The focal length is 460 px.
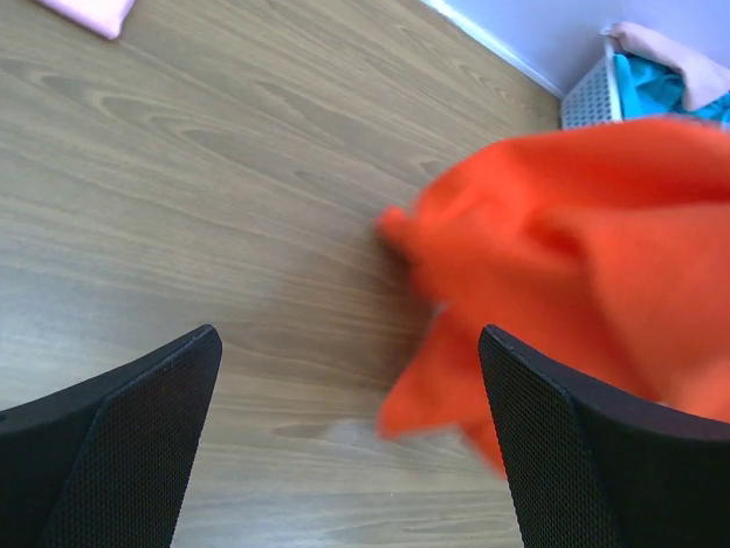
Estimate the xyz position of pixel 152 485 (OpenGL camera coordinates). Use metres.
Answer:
(-0.049, -0.048, -0.103)

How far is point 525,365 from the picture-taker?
107 millimetres

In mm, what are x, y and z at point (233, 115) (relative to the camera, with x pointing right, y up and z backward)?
(-109, 132, -381)

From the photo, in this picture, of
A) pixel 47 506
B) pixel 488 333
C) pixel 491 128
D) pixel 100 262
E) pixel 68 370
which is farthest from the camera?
pixel 491 128

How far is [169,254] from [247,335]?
80 millimetres

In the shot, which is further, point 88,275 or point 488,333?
point 88,275

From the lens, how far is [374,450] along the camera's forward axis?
37.5 cm

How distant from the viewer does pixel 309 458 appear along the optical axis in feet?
1.125

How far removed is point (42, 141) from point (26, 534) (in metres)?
0.305

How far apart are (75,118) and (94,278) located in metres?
0.112

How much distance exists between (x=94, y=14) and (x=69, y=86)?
57 millimetres

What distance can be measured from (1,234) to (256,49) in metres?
0.255

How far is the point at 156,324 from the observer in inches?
12.09

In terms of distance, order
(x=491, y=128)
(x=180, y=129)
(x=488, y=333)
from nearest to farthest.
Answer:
(x=488, y=333) < (x=180, y=129) < (x=491, y=128)

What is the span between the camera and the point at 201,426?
0.133 meters

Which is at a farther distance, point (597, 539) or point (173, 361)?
point (173, 361)

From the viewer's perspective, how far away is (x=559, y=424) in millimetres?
88

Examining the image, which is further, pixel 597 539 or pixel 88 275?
pixel 88 275

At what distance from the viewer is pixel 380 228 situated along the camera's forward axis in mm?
438

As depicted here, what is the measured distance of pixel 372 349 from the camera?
39.9 centimetres

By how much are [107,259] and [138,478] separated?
0.795ft

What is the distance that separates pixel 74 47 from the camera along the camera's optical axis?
1.059 feet

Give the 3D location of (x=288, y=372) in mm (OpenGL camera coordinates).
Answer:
(-59, -76, -351)
